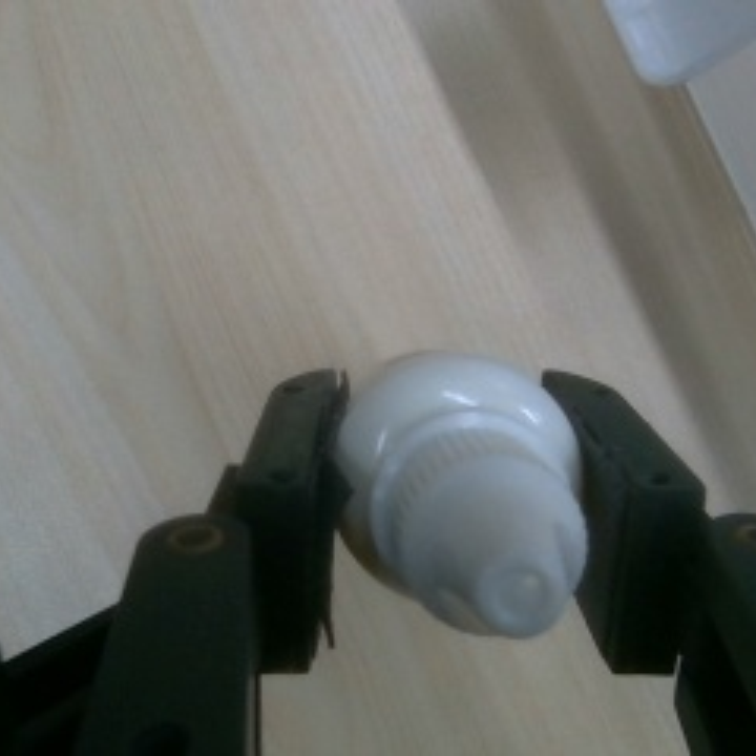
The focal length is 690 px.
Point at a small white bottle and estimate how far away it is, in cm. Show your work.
Location: (455, 436)
Opposite edges: (354, 494), (574, 494)
Size in pixels = 574 − 354 = 220 px
Physical size ≈ 2.6 cm
Depth = focal length × physical size / size in pixels = 690 × 2.6 / 220 = 8.2 cm
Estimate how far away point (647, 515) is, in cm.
7.3
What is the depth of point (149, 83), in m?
0.165
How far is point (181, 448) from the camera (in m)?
0.167
